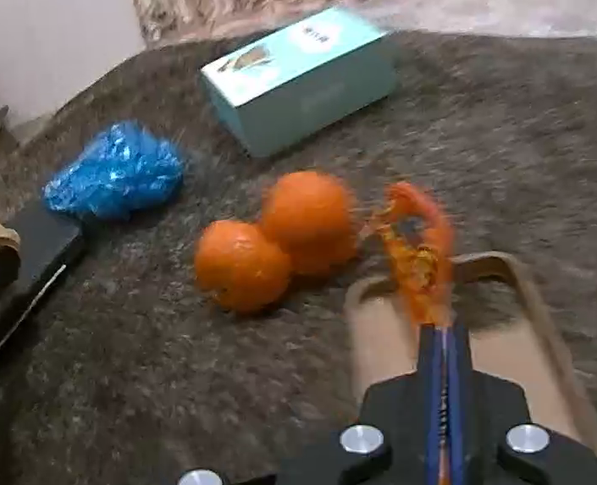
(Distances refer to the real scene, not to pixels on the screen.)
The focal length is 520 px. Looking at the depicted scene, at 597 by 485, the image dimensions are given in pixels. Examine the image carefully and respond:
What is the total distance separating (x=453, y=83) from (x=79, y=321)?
0.273 m

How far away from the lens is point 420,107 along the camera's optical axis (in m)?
0.318

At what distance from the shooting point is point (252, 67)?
0.315 meters

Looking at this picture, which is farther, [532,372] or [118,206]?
[118,206]

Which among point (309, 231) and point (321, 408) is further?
point (309, 231)

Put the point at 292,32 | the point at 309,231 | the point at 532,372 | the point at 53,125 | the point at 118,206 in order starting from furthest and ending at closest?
the point at 53,125 → the point at 292,32 → the point at 118,206 → the point at 309,231 → the point at 532,372

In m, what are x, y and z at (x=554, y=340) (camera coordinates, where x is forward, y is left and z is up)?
(0.176, -0.094, -0.039)

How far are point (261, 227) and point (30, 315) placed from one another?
154 mm

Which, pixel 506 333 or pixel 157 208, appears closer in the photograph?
pixel 506 333

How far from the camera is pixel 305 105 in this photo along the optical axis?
310mm

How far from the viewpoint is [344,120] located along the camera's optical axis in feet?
1.078

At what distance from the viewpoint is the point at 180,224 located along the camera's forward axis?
0.294 meters

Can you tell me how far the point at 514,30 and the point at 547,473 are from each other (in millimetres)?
1877

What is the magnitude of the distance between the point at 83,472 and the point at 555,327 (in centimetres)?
20.3

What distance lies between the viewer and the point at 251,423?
0.626 feet

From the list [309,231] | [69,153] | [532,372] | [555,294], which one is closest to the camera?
[532,372]

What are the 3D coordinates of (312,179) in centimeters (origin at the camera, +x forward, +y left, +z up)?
(23.2, -0.6, 2.8)

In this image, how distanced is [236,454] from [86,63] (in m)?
1.796

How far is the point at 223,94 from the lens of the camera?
308 mm

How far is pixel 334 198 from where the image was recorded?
0.741ft

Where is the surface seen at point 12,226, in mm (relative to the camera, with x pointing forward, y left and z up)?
(321, 200, 6)

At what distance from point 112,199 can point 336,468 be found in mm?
250

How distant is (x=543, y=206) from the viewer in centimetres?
23.1
